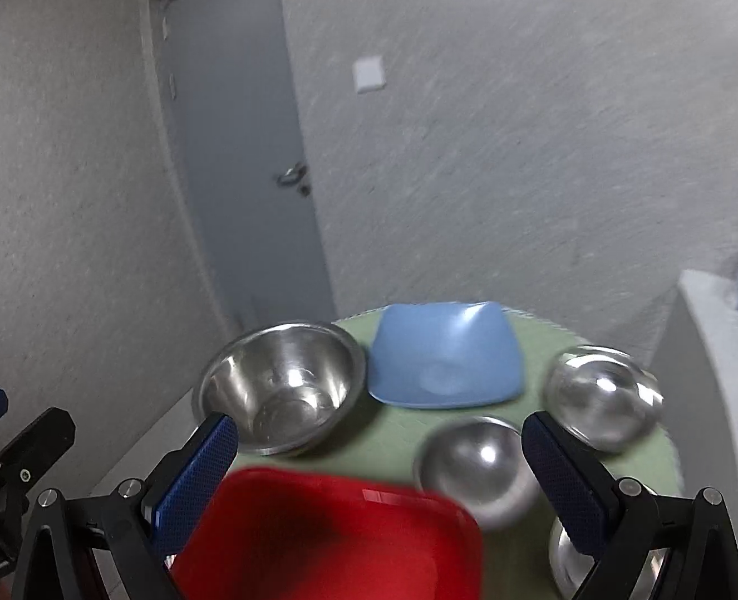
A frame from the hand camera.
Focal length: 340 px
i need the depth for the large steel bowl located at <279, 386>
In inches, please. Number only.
17.3

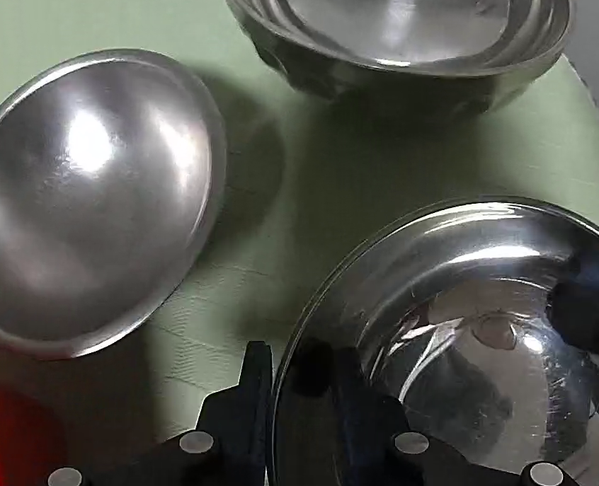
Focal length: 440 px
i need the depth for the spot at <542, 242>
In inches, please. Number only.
5.1

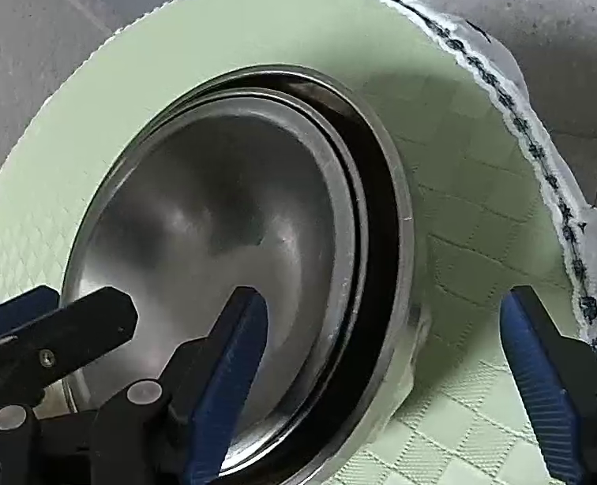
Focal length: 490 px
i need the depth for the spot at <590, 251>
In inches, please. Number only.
5.7

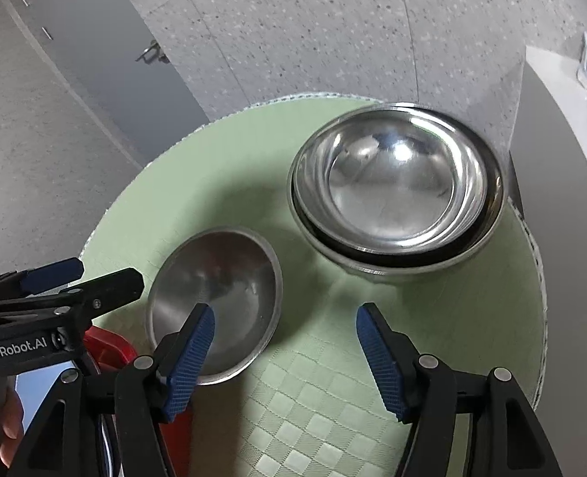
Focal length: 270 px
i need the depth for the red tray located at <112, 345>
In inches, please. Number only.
5.7

